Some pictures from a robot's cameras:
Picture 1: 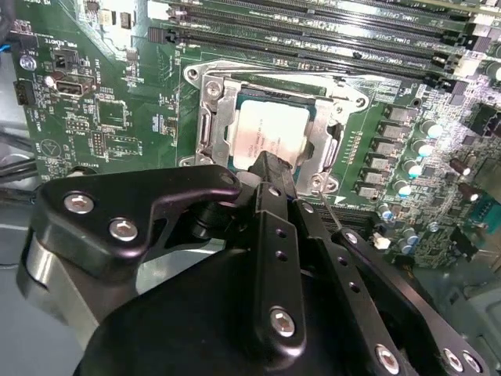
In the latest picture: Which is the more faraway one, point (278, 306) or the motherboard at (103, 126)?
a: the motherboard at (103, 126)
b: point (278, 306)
a
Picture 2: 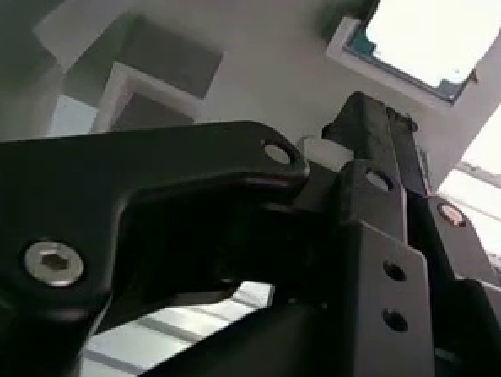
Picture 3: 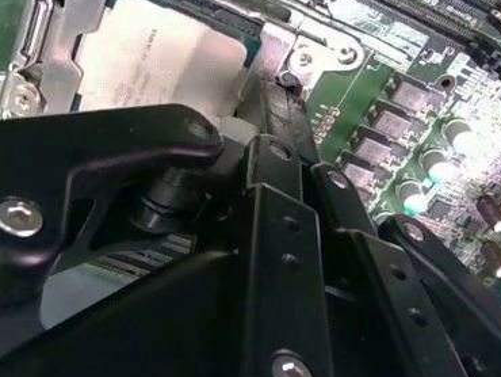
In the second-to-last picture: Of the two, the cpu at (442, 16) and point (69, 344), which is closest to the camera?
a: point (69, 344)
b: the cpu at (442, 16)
a
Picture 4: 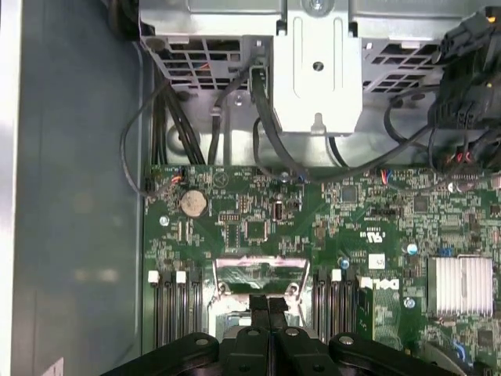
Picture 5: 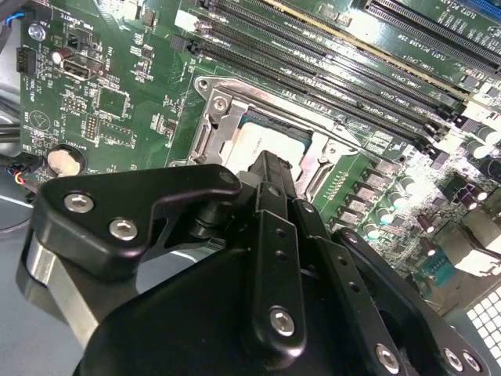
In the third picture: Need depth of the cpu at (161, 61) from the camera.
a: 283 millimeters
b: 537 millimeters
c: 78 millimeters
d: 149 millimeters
d
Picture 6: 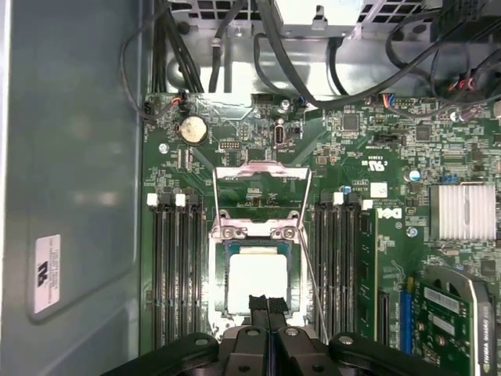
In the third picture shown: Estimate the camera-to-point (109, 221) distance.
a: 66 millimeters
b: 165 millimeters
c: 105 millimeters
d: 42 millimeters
c
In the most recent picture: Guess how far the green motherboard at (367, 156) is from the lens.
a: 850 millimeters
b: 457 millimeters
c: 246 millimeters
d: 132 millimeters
c
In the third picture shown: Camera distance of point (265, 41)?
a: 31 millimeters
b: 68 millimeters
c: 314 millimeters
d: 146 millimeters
d
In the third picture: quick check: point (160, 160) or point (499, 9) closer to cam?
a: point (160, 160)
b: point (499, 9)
a
